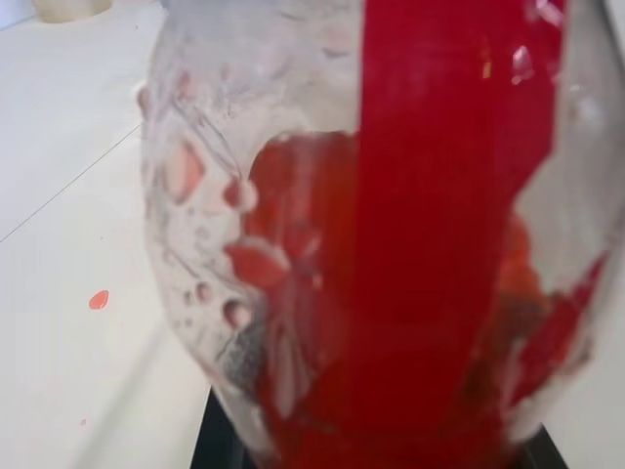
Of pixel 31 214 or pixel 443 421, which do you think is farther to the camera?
pixel 31 214

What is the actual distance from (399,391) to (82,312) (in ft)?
0.545

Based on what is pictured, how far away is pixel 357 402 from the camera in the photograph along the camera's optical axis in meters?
0.089

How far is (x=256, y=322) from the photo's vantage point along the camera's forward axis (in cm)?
14.6

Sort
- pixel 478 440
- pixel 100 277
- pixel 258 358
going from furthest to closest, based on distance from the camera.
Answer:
pixel 100 277 > pixel 258 358 > pixel 478 440

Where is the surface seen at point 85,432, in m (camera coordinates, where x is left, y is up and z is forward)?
(0.088, -0.077, 0.147)

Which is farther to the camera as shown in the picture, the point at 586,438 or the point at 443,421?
the point at 586,438

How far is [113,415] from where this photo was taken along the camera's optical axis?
0.497ft

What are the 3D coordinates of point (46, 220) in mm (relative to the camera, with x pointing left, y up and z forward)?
(170, 10, 245)

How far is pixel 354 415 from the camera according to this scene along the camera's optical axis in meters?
0.082

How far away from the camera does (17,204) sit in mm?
260

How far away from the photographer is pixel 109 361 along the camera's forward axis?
0.169 m

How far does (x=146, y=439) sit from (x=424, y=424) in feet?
0.378

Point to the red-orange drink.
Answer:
(294,254)

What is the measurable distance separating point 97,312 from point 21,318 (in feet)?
0.125

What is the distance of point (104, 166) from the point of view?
283mm

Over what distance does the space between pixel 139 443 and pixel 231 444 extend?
95mm

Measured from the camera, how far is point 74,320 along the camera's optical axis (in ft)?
0.611

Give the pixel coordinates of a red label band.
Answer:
(430, 195)
